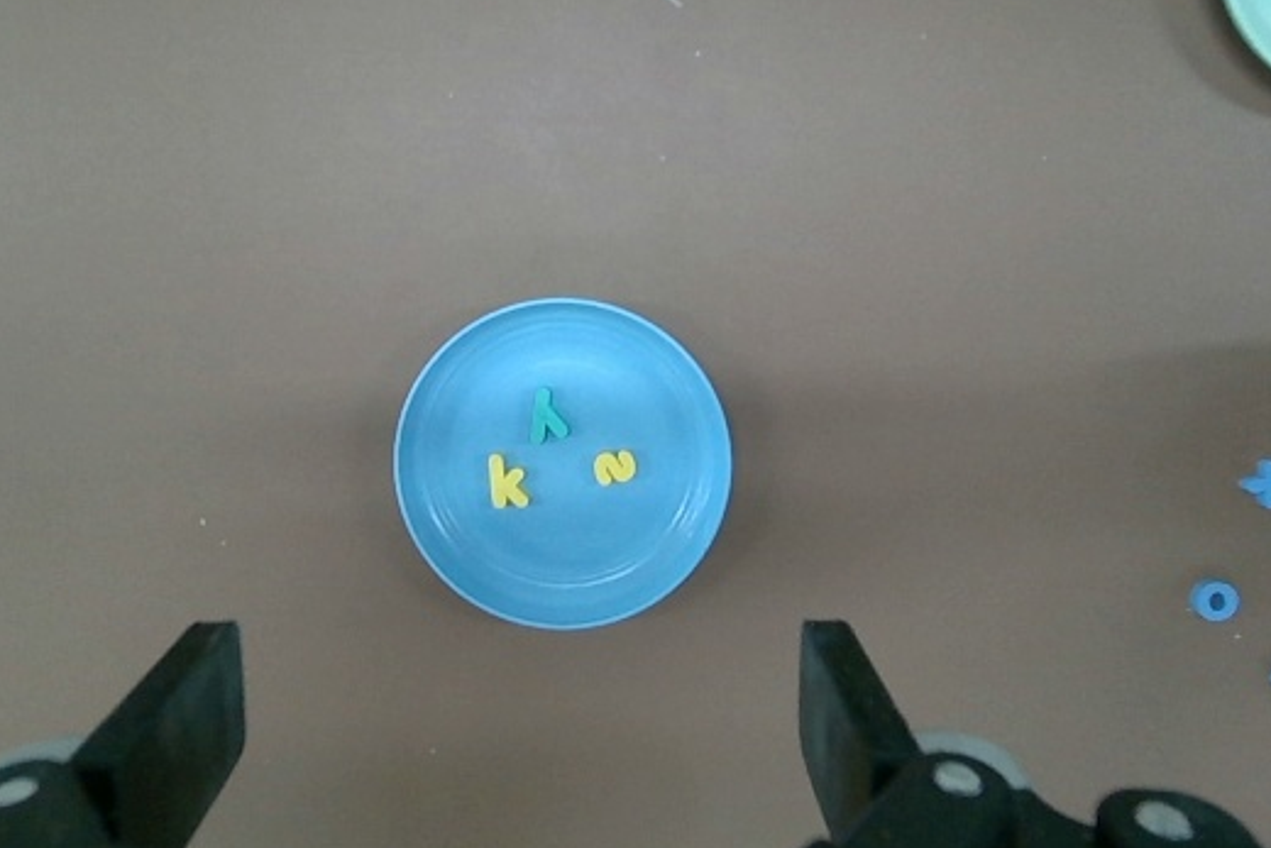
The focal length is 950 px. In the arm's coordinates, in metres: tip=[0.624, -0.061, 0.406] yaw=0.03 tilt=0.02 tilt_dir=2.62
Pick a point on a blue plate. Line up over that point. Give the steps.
Blue plate: at (585, 555)
Where the gripper would land: (580, 336)
Offset right in the image ≈ 0.001 m
Offset up in the image ≈ -0.134 m
Image right, in the arm's axes = (cos(yaw), sin(yaw)) = (cos(0.03), sin(0.03)) = (1.000, 0.030)
Image up, in the arm's axes = (-sin(yaw), cos(yaw)) = (-0.030, 1.000)
Move = offset right × image right + offset up × image up = 0.001 × (1.000, 0.030) + (-0.134) × (-0.030, 1.000) = (0.005, -0.134) m
New position = tip + move = (0.624, -0.061) + (0.005, -0.134) = (0.629, -0.195) m
Length of the move = √(0.005² + (-0.134)²) = 0.134 m
Lined up before the move (within 0.02 m)? 0.134 ≥ 0.02, so no
